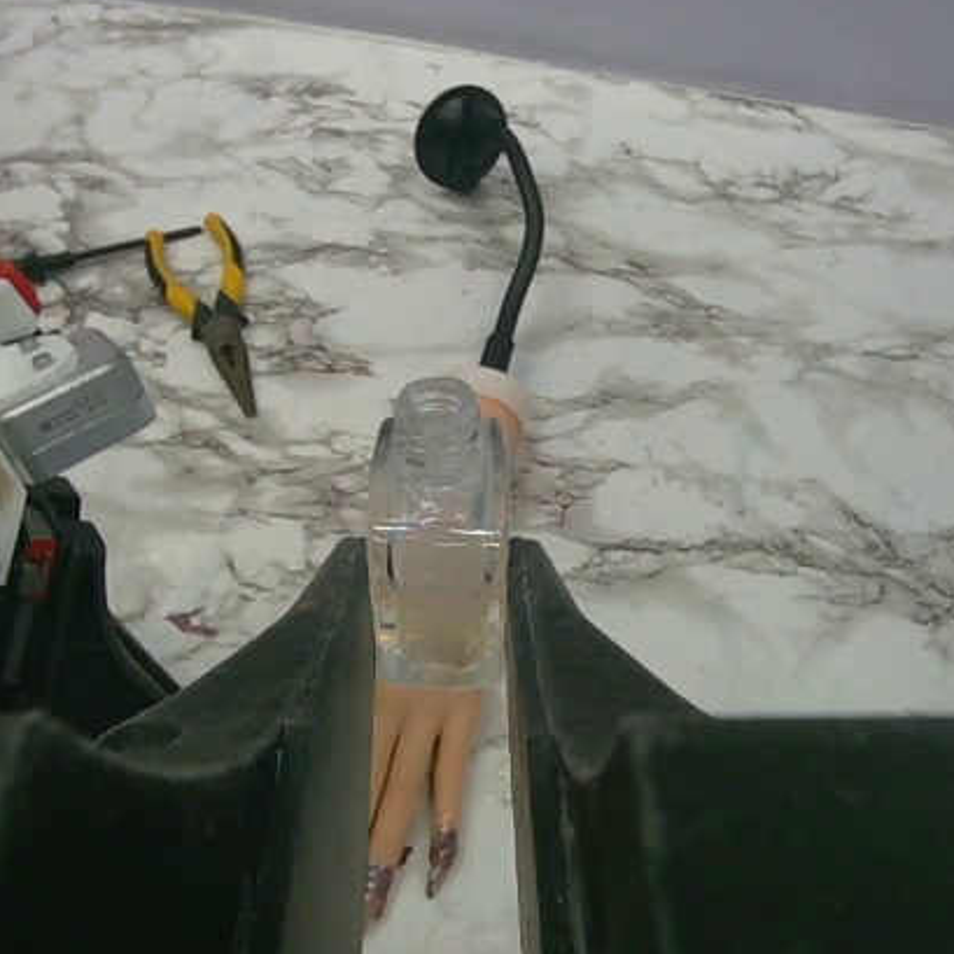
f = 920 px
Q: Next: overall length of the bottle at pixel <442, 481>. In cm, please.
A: 4.7 cm
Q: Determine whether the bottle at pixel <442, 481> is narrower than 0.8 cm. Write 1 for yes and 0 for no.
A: 0
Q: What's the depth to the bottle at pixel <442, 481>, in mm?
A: 130 mm
